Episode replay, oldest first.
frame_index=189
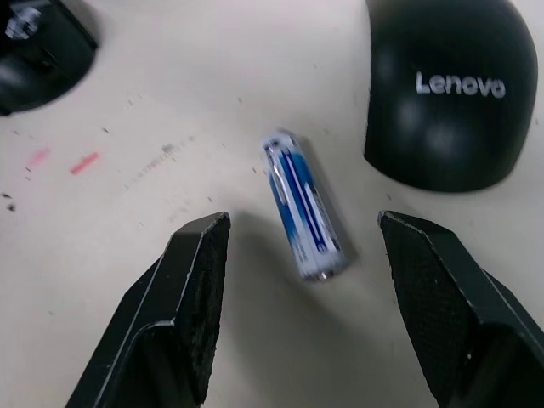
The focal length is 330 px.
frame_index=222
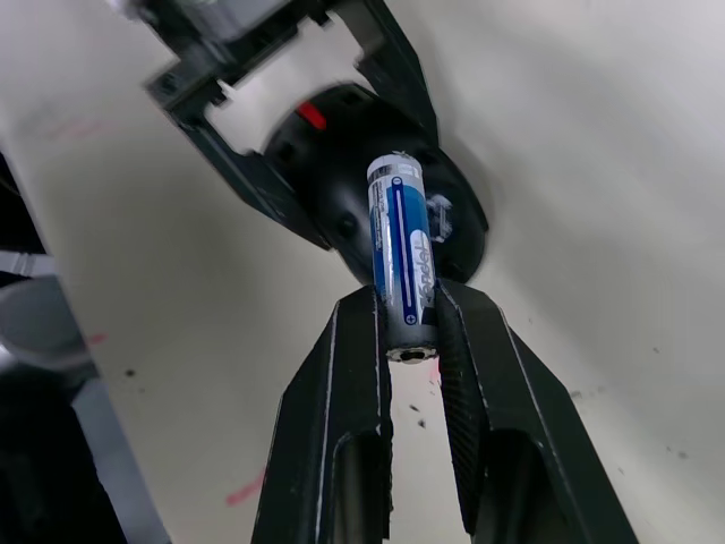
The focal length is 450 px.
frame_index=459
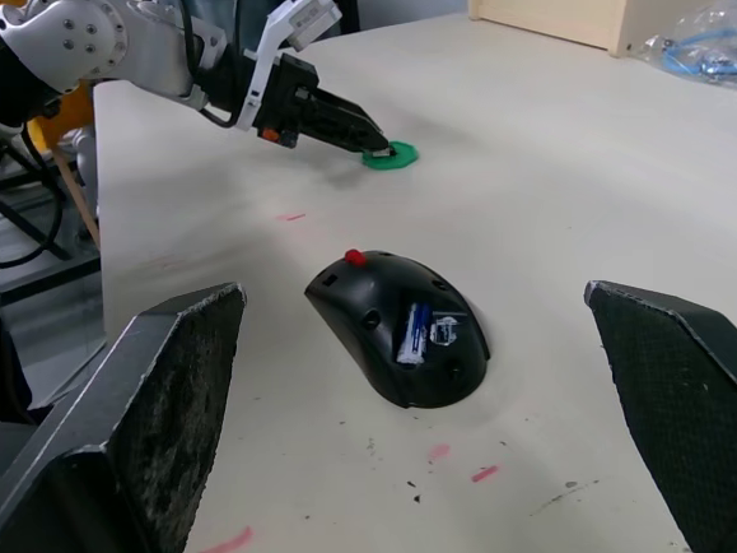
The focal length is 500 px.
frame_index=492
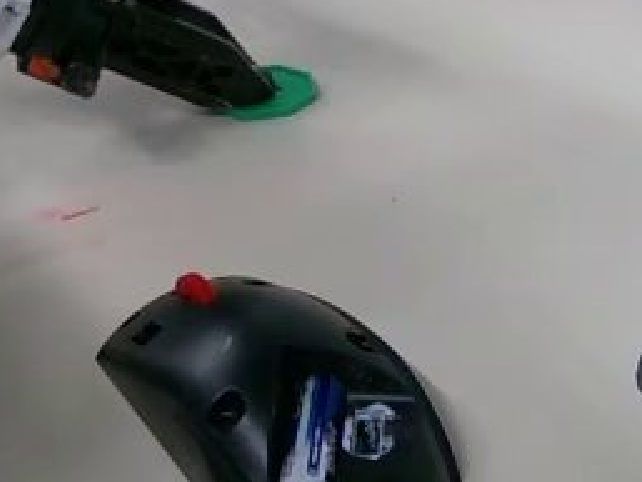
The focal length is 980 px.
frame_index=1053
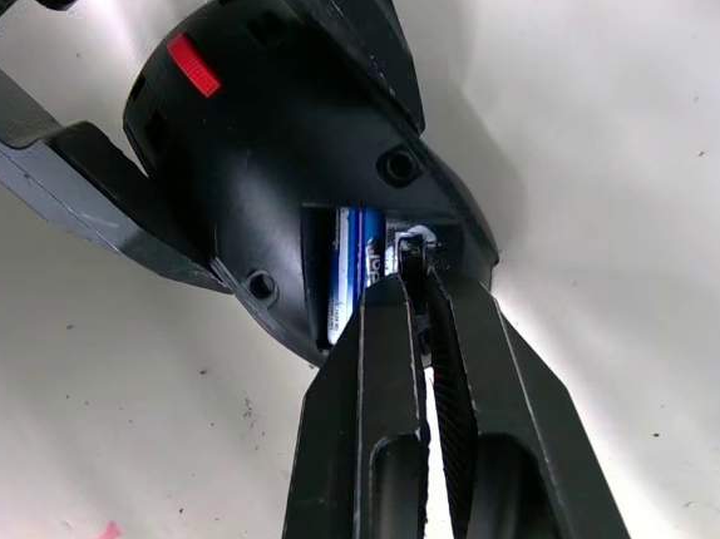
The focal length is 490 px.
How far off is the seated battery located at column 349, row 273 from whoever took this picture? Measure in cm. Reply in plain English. 11.6 centimeters from the camera.
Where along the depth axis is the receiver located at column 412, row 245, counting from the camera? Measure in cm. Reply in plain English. Its depth is about 11.5 centimeters.
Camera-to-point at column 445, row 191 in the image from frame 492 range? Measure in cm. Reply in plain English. Estimated at 35.7 centimeters.
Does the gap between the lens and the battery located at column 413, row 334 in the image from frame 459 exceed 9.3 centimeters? yes
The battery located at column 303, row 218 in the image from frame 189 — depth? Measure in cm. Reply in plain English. 9.5 centimeters.
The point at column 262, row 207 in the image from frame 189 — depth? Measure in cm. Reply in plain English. Approximately 11.1 centimeters.
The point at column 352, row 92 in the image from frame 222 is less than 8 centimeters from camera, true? no
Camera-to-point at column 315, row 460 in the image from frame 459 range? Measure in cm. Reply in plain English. 20.4 centimeters, roughly.
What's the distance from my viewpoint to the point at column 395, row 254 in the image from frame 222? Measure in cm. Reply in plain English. It's 10.0 centimeters away.
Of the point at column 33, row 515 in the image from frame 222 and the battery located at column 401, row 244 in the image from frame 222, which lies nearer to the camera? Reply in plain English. The battery located at column 401, row 244 in the image from frame 222, by the look of it.
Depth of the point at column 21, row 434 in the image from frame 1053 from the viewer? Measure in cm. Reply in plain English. Roughly 16.0 centimeters.
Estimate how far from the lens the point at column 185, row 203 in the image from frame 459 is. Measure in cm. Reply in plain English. The depth is 39.0 centimeters.
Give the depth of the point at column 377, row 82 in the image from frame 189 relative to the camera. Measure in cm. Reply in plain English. About 11.2 centimeters from the camera.
